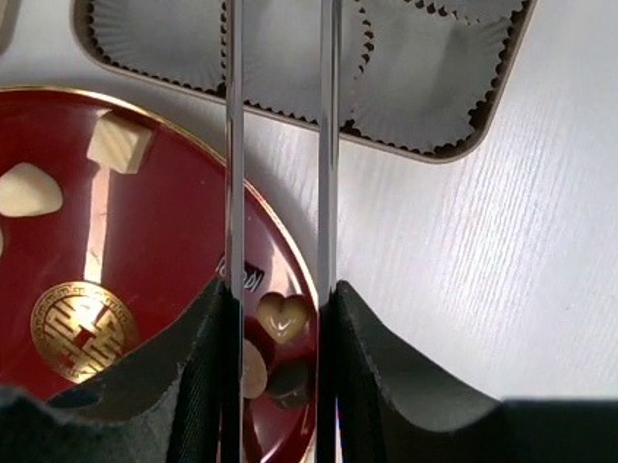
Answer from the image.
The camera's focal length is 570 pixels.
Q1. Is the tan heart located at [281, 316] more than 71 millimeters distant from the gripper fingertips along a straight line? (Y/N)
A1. Y

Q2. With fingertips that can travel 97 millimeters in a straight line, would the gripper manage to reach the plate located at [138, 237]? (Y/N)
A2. N

